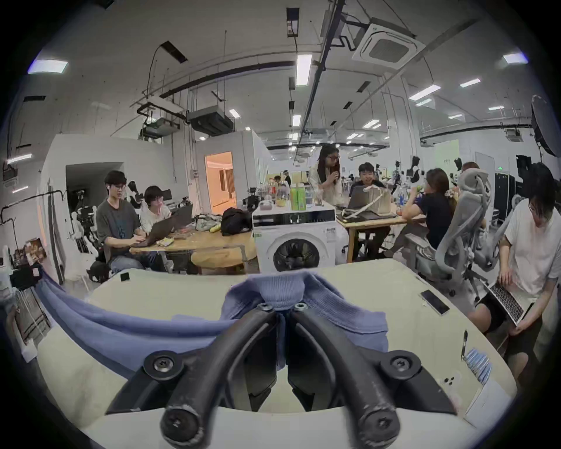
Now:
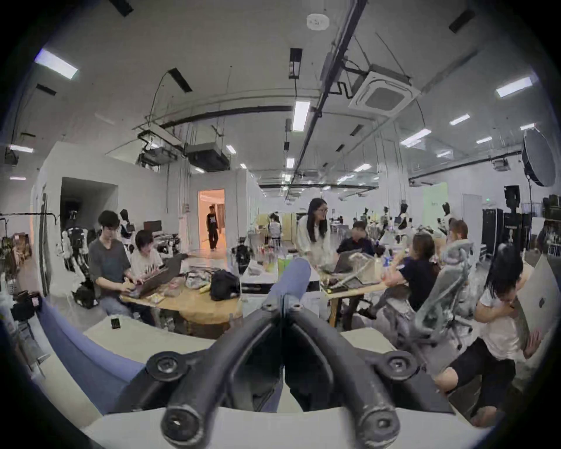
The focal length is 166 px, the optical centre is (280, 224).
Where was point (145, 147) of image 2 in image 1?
[146, 121]
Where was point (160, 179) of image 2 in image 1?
[165, 150]
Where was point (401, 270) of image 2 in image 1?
[417, 203]
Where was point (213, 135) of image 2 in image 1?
[214, 100]
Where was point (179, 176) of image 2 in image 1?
[184, 145]
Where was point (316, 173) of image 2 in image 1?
[324, 131]
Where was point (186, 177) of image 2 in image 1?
[191, 144]
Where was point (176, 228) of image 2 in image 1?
[185, 194]
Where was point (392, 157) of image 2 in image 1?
[402, 113]
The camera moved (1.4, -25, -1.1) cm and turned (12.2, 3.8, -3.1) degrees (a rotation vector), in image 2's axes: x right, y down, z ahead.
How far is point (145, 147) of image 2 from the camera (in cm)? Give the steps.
Same point in image 1: (146, 121)
Lens distortion: too large to triangulate
Depth ~ 384.9 cm
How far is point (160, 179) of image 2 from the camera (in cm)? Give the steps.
Same point in image 1: (165, 150)
Lens distortion: too large to triangulate
Depth ~ 496.2 cm
